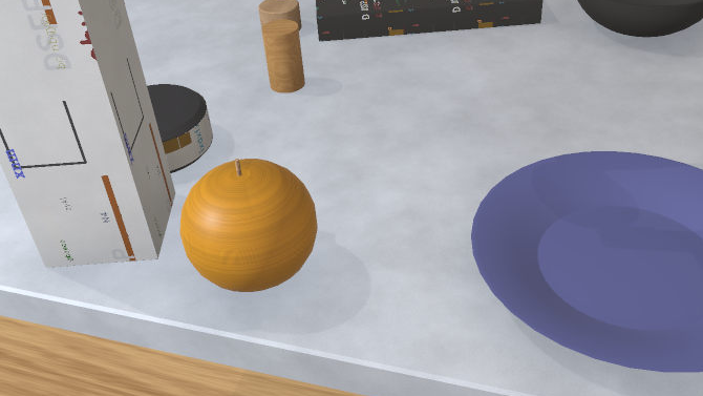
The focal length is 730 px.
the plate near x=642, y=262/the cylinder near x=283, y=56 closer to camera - The plate.
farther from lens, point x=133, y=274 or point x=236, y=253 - Point x=133, y=274.
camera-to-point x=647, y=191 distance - 18.5 in.
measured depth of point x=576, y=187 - 18.8 in.
